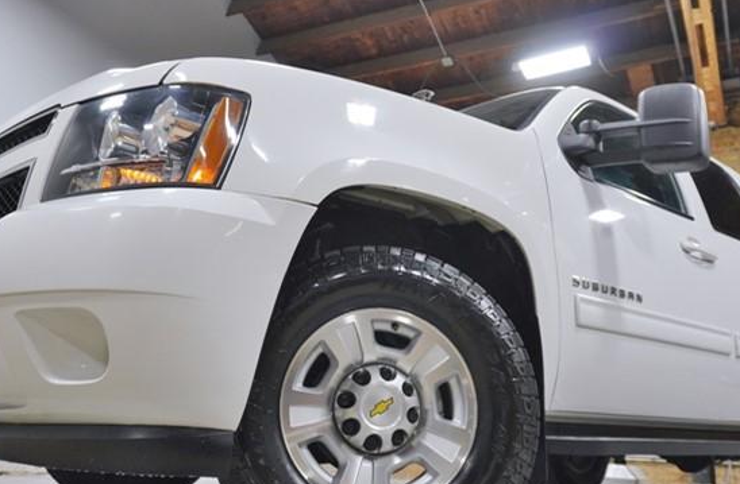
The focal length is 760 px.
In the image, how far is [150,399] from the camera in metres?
1.54

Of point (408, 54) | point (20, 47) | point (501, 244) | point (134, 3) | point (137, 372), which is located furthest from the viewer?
point (408, 54)

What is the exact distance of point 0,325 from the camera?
5.37 feet

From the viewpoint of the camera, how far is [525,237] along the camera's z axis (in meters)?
2.09

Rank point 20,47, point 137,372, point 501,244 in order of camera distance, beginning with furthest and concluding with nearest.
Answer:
point 20,47 > point 501,244 > point 137,372

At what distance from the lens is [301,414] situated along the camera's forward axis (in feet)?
5.54

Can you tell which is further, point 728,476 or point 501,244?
point 728,476

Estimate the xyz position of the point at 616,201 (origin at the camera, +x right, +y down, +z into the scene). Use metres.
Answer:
(0.81, -0.13, 2.51)

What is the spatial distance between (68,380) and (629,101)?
968 cm

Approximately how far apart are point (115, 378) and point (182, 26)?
7289 millimetres

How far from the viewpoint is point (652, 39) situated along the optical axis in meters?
8.97

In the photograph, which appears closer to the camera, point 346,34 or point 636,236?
point 636,236

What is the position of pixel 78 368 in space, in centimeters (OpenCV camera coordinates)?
(-61, 27, 161)

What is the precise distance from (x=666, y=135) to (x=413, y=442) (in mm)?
1182

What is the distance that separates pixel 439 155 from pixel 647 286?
958mm

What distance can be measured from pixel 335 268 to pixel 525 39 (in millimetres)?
7387

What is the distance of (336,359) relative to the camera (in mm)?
1733

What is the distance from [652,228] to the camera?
8.60 feet

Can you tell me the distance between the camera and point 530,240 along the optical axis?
210 centimetres

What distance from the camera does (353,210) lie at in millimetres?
2014

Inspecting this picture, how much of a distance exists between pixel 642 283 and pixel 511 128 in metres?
0.66

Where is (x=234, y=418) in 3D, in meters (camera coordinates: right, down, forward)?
(-0.28, 0.36, 1.56)

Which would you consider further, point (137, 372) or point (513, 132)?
point (513, 132)
